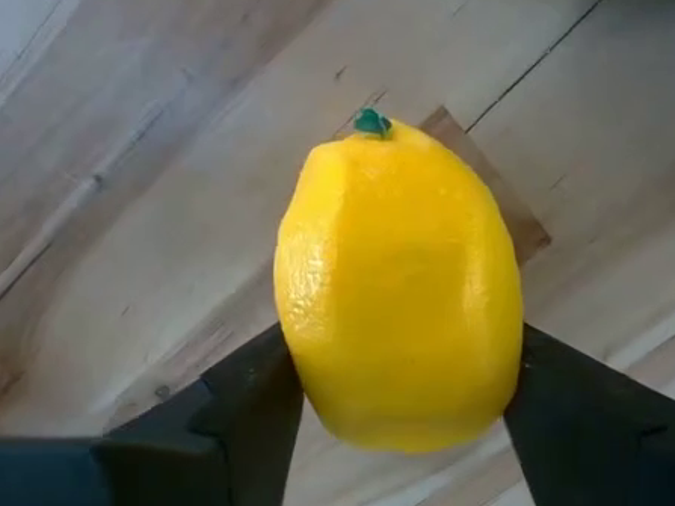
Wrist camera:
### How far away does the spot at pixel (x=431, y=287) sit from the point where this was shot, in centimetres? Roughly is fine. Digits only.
8

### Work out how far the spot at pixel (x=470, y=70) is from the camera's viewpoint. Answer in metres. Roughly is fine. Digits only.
0.11

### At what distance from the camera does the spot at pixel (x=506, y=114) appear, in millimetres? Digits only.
112

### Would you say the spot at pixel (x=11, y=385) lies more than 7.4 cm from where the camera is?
yep

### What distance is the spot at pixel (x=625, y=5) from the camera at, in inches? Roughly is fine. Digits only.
4

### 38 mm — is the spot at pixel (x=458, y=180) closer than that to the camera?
nope

